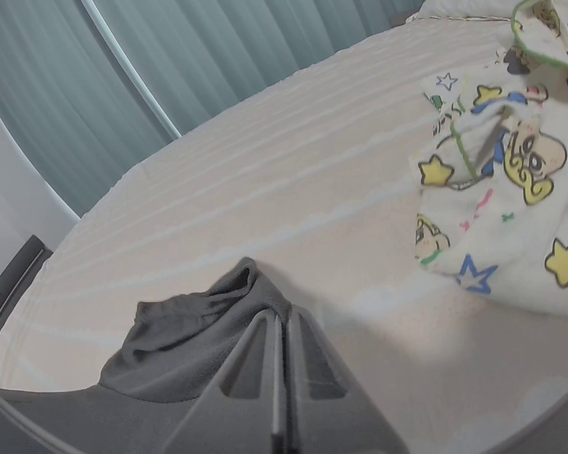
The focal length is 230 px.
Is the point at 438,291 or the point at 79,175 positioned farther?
the point at 79,175

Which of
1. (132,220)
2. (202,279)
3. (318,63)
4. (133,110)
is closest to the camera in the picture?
(202,279)

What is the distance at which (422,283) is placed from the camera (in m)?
0.112

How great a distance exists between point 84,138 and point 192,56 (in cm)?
107.7

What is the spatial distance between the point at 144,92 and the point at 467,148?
1584mm

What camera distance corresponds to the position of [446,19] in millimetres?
475

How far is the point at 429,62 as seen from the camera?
296 mm

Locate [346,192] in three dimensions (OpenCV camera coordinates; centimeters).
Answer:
(5.3, -2.8, 18.9)

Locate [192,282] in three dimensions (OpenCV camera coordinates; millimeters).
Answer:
(-84, 53, 204)

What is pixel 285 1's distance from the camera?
2.677ft

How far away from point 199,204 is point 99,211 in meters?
0.728

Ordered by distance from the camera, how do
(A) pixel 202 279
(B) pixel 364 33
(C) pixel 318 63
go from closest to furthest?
(A) pixel 202 279
(C) pixel 318 63
(B) pixel 364 33

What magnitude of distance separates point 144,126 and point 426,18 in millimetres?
1648

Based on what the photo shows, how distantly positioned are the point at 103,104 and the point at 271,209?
1.680 m

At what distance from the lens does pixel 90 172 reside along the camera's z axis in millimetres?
1486

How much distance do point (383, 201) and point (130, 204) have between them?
0.617 meters

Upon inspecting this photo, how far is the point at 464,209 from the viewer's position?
10.4 cm

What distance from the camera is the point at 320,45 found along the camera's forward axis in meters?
0.976

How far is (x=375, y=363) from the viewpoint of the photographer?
0.325 ft

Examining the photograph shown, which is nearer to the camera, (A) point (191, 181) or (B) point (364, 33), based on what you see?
(A) point (191, 181)

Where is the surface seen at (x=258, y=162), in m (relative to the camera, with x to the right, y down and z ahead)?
(-0.037, -0.093, 0.322)

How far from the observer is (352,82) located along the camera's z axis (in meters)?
0.393

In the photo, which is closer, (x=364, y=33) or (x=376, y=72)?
(x=376, y=72)
